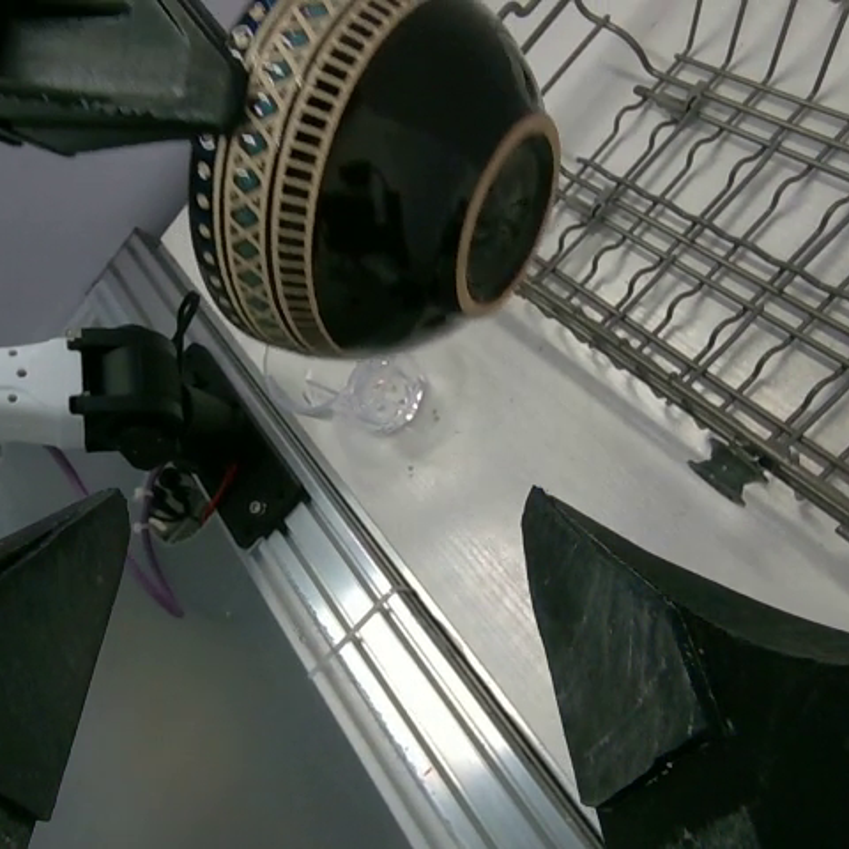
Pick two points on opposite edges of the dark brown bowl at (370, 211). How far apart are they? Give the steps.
Physical size ≈ 9.5 cm
Edges: (191, 178), (554, 178)
Apparent size = 554 - 191 = 363 px
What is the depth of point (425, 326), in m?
0.18
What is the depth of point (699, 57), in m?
0.44
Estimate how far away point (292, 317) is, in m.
0.18
